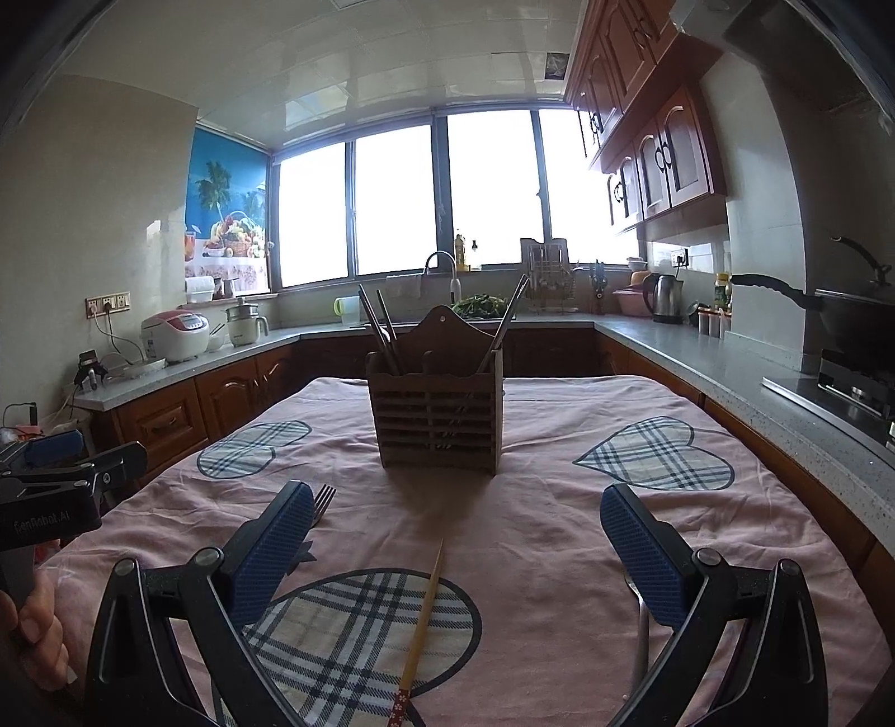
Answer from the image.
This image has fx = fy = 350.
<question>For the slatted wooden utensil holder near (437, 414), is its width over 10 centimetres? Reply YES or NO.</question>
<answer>YES</answer>
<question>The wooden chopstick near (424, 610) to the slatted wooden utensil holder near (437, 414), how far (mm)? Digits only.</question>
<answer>214</answer>
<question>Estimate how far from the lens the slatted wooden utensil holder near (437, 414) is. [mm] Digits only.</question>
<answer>373</answer>
